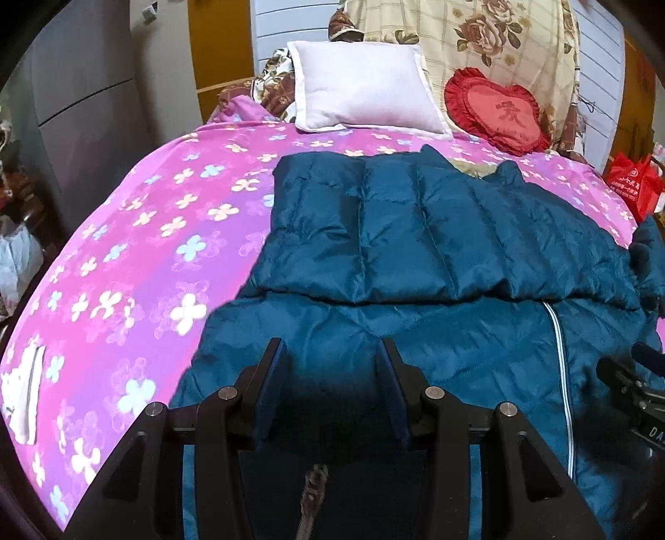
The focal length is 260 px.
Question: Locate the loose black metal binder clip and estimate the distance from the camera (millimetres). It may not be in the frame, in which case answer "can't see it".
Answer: can't see it

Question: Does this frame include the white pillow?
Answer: Yep

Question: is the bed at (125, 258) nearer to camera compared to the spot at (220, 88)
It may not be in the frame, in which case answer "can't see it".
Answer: Yep

